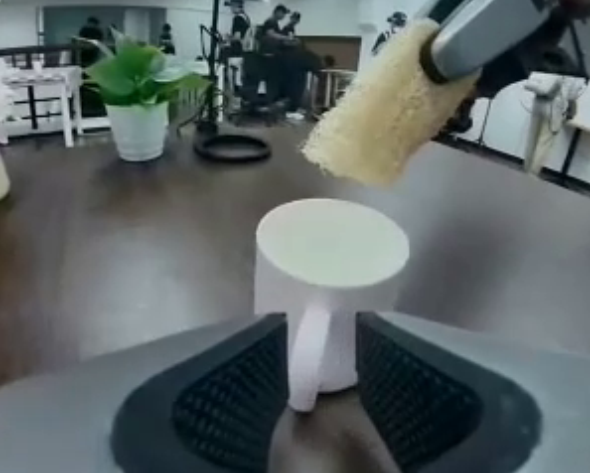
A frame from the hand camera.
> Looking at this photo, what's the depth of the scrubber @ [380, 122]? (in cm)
12.6 cm.
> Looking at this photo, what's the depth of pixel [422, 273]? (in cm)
27.8 cm.
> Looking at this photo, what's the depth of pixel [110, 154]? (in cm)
48.2 cm.
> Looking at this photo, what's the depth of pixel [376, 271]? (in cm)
14.2 cm.
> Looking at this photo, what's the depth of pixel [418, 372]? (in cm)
8.6 cm.
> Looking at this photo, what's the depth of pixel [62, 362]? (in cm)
17.5 cm.
